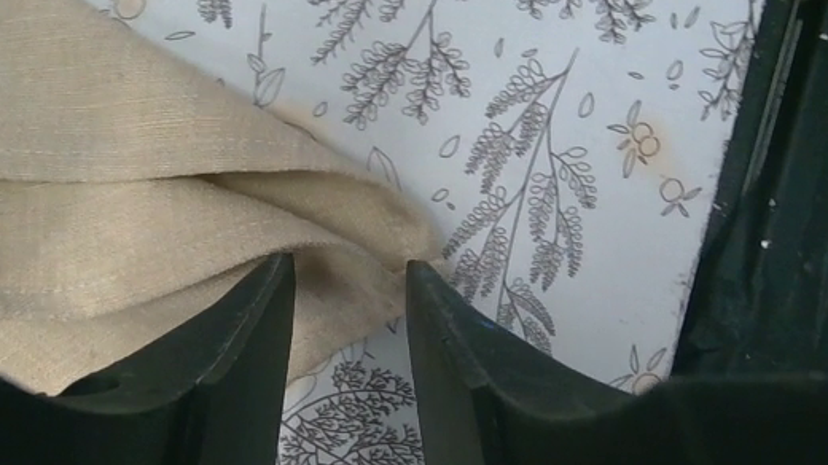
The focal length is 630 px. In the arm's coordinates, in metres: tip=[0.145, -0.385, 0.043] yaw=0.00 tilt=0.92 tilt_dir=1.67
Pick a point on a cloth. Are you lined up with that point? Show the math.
Cloth: pixel (67, 190)
Going straight down, the gripper lands at: (355, 268)
Offset right in the image ≈ -0.076 m
Offset up in the image ≈ 0.019 m
Image right, in the arm's axes = (cos(yaw), sin(yaw)) = (cos(0.00), sin(0.00)) = (1.000, 0.000)
Image up, in the arm's axes = (-sin(yaw), cos(yaw)) = (0.000, 1.000)
Move = offset right * image right + offset up * image up = -0.076 * (1.000, 0.000) + 0.019 * (0.000, 1.000) = (-0.076, 0.019) m
Target = tip + move = (0.145, -0.385) + (-0.076, 0.019) = (0.069, -0.366) m
Length of the move = sqrt((-0.076)^2 + 0.019^2) = 0.078 m
Lined up (within 0.02 m)? 0.078 >= 0.02, so no
